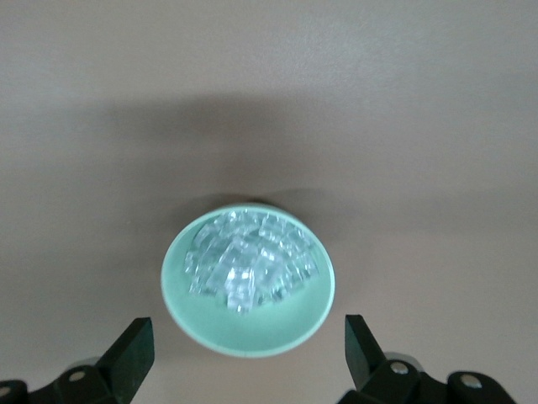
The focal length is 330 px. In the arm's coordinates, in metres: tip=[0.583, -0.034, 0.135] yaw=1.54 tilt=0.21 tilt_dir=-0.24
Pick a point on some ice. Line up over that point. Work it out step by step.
Ice: at (248, 261)
Where the gripper would land: (261, 236)
Offset right in the picture ≈ -0.011 m
Offset up in the picture ≈ -0.024 m
Picture right, in the arm's axes = (cos(yaw), sin(yaw)) = (cos(1.54), sin(1.54)) = (0.031, 1.000)
Picture up, in the arm's axes = (-sin(yaw), cos(yaw)) = (-1.000, 0.031)
Move = offset right × picture right + offset up × picture up = -0.011 × (0.031, 1.000) + (-0.024) × (-1.000, 0.031) = (0.024, -0.012) m
Target = tip + move = (0.583, -0.034) + (0.024, -0.012) = (0.607, -0.046) m
Length of the move = √(0.024² + (-0.012)²) = 0.027 m
Already lined up (within 0.02 m)? 0.027 ≥ 0.02, so no
